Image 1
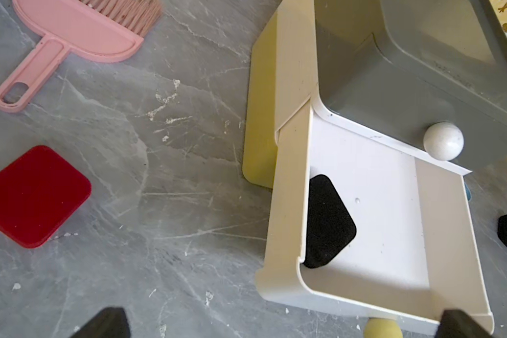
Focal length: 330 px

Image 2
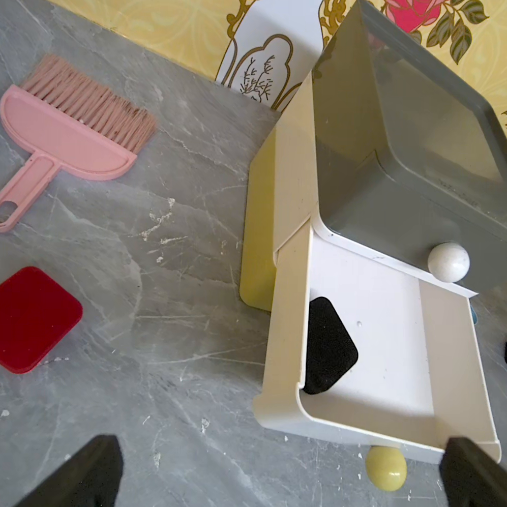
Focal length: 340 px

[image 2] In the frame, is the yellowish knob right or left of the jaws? Right.
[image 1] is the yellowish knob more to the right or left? Right.
